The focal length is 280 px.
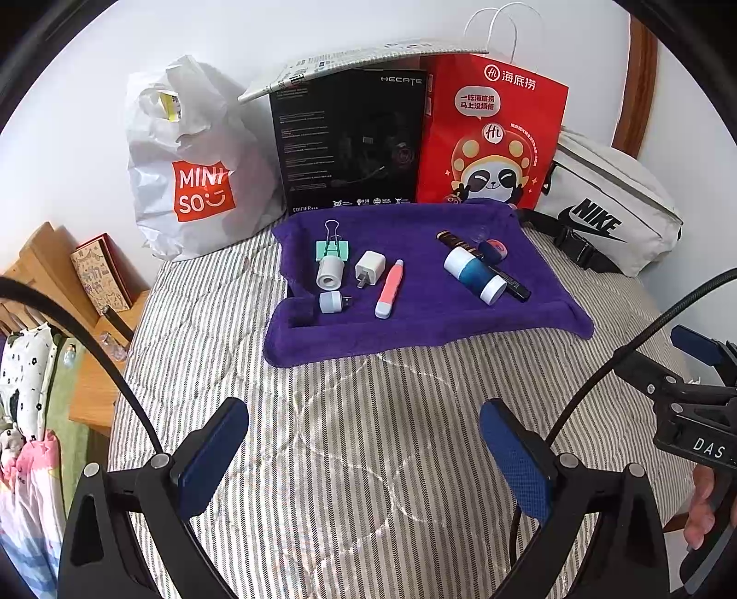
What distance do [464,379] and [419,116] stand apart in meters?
0.35

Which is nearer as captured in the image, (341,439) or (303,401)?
(341,439)

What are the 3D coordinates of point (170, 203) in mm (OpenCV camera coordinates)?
(-260, -157, 292)

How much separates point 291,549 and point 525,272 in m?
0.42

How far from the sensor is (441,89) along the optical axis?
267 mm

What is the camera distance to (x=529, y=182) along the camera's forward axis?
0.38 metres

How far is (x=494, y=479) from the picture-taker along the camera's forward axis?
0.20 meters

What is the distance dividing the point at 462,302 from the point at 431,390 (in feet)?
0.39

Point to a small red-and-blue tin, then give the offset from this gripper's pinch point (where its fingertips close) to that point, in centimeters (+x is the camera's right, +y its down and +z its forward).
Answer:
(494, 249), offset (17.9, -13.2, 21.8)

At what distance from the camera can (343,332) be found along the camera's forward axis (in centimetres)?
26.0

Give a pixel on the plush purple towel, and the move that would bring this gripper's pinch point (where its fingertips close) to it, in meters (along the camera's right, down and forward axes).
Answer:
(415, 327), offset (0.049, -0.028, 0.135)

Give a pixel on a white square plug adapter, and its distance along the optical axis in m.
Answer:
(370, 268), 0.316 m

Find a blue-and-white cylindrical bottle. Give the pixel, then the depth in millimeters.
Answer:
(475, 275), 307 millimeters

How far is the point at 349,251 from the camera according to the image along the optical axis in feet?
1.22

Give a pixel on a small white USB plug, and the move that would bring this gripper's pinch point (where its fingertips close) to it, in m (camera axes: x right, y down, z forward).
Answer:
(333, 303), offset (-0.032, -0.052, 0.166)

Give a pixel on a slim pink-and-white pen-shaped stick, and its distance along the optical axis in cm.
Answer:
(389, 289), 31.6 cm

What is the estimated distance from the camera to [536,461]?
64mm

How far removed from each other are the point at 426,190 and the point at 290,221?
0.21 metres

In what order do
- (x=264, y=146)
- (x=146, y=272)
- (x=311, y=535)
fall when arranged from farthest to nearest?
1. (x=146, y=272)
2. (x=264, y=146)
3. (x=311, y=535)

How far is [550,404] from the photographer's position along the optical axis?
9.58 inches

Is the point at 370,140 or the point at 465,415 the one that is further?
the point at 370,140

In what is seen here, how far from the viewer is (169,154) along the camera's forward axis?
0.24 meters

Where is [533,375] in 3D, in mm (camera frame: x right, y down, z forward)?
(186, 61, 265)
